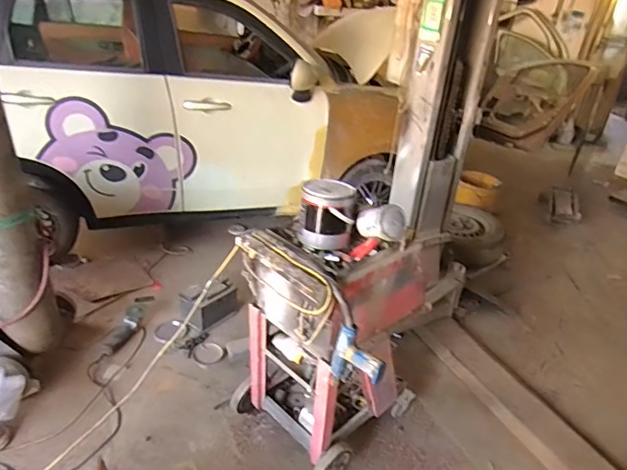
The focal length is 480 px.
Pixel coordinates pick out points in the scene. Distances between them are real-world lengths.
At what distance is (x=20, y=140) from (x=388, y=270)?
1918 millimetres

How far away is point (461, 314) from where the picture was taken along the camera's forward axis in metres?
2.529

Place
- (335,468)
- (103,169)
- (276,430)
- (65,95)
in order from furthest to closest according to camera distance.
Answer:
(103,169) > (65,95) > (276,430) > (335,468)

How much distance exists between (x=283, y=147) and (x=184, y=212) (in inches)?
27.38

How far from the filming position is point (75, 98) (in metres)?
2.295

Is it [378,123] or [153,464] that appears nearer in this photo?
[153,464]

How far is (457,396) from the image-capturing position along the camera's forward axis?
2.129 m

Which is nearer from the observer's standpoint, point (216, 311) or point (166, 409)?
point (166, 409)

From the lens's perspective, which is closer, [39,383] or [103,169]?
[39,383]

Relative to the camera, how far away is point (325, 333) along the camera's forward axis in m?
1.325

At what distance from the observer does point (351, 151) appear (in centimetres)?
291.1

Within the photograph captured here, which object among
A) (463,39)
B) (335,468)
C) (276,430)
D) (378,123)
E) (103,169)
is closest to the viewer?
(335,468)

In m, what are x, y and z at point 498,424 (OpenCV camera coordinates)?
(0.786, 0.804, 1.989)

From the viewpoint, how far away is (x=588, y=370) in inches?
90.35

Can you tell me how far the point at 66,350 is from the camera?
2.186 meters

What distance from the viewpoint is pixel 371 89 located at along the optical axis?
2.821 meters

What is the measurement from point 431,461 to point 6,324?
66.98 inches

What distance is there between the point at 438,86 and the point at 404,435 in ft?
4.733

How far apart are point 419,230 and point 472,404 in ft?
2.750

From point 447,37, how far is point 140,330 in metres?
1.878

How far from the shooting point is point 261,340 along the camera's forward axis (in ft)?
5.451

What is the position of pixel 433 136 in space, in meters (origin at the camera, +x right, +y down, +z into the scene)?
(0.538, -0.437, 2.142)

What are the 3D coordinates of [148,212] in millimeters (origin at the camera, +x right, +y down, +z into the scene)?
(-939, -125, 2783)
